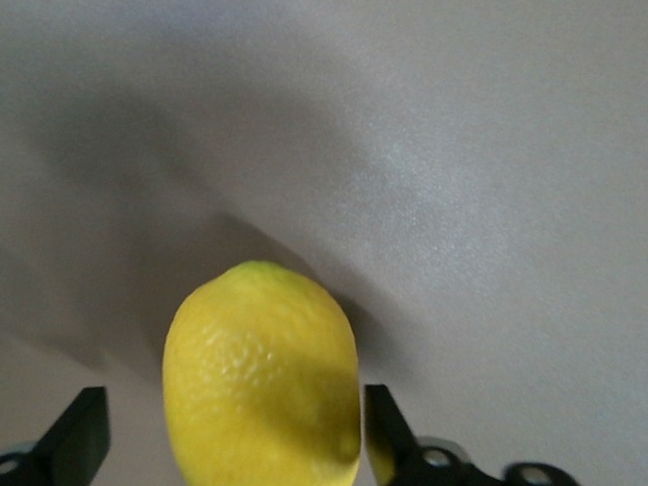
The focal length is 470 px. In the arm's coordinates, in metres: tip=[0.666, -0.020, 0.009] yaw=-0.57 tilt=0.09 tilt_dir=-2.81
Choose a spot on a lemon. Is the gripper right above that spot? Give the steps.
Lemon: pixel (260, 389)
Spot straight below the gripper: (237, 394)
Error right in the picture ≈ 0.011 m
Error up in the picture ≈ 0.025 m
Picture right, in the arm's axes = (cos(yaw), sin(yaw)) = (cos(-0.57), sin(-0.57)) = (0.842, -0.540)
Picture up, in the arm's axes = (-sin(yaw), cos(yaw)) = (0.540, 0.842)
Move = error right × picture right + error up × picture up = 0.011 × (0.842, -0.540) + 0.025 × (0.540, 0.842) = (0.023, 0.015) m
Goal = tip + move = (0.666, -0.020) + (0.023, 0.015) = (0.689, -0.005) m
Length of the move = √(0.023² + 0.015²) = 0.027 m
Lined up (within 0.02 m)? 0.027 ≥ 0.02, so no
